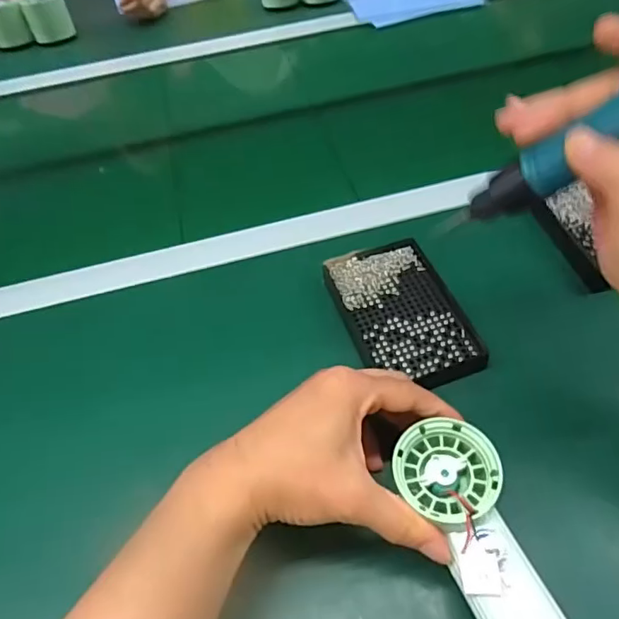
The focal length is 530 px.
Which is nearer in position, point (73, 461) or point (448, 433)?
point (448, 433)

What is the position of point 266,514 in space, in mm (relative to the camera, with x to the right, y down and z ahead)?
(-23, 111, 292)

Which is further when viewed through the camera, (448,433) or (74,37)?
(74,37)

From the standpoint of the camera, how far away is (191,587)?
10.39 inches

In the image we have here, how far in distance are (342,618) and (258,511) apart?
9.7 cm

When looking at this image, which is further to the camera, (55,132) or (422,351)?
(55,132)

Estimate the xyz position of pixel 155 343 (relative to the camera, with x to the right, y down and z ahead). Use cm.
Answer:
(-15.4, 3.4, 53.4)

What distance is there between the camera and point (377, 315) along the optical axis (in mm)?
442

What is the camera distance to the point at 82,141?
1.198 metres

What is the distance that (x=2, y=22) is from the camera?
0.852 metres

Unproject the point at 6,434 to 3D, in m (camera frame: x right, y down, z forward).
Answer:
(-0.248, 0.102, 0.447)

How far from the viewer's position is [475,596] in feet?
0.944

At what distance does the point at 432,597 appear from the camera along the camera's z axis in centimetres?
32.5

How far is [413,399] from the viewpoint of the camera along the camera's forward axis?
1.081 feet

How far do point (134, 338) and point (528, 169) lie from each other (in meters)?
0.387

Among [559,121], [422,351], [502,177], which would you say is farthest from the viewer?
[422,351]

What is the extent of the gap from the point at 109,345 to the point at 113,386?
39 mm

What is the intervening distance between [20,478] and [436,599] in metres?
0.334

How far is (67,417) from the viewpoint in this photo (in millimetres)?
466

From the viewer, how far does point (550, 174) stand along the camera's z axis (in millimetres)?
284

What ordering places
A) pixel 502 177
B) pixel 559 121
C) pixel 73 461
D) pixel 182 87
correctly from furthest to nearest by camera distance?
pixel 182 87
pixel 73 461
pixel 502 177
pixel 559 121

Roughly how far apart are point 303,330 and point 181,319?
13.7 cm

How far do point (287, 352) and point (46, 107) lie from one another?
34.43 inches
